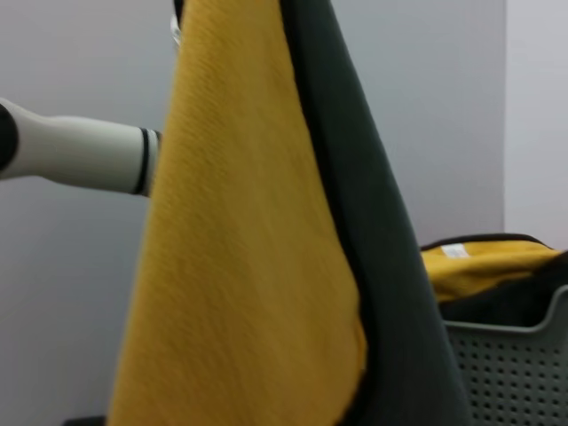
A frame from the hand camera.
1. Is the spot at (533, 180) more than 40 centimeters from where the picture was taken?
Yes.
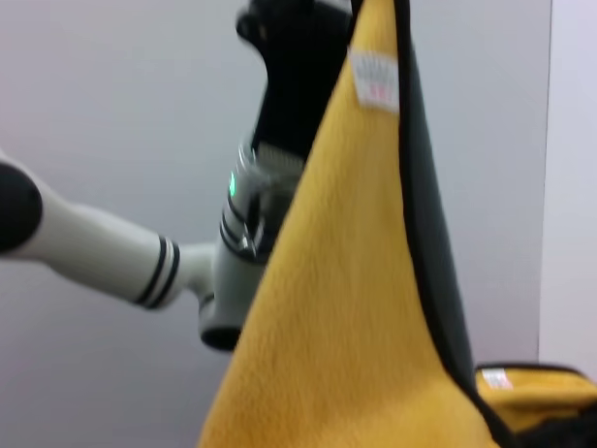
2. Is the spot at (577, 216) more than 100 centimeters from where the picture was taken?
No.
